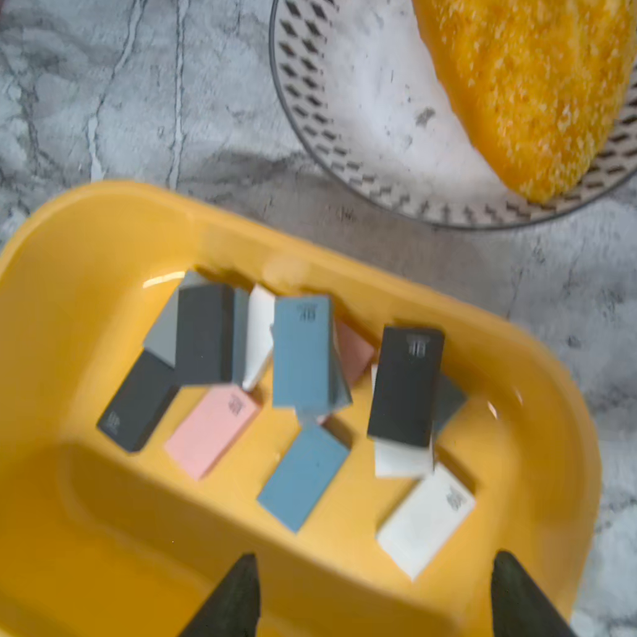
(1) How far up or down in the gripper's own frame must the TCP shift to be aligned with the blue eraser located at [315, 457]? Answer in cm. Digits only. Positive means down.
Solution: 4.5
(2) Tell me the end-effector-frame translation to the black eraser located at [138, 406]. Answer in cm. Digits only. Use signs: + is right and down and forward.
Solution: [-12.3, 3.3, 11.3]
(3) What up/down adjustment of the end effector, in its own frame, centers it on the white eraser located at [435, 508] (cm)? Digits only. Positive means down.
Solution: 5.9
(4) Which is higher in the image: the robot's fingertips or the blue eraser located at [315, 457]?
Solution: The blue eraser located at [315, 457].
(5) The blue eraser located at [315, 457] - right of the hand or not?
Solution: No.
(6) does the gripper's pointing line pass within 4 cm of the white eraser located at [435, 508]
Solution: No.
